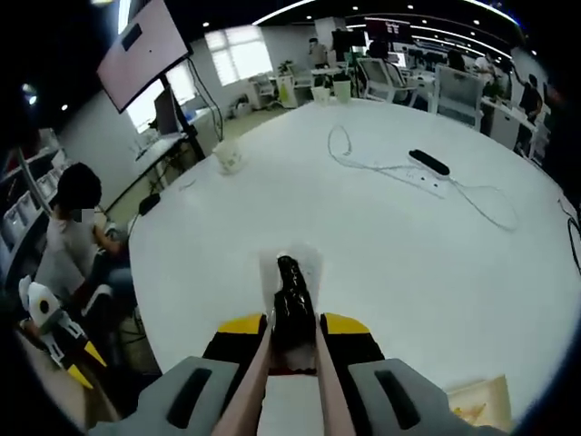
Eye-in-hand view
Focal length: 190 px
pixel 391,266 depth estimate	9.5in.
real distance pixel 144,192 to pixel 391,266	143.0in.
lens-to-pixel 421,215 distance	11.1in.
pixel 221,219 range from camera	15.3in.
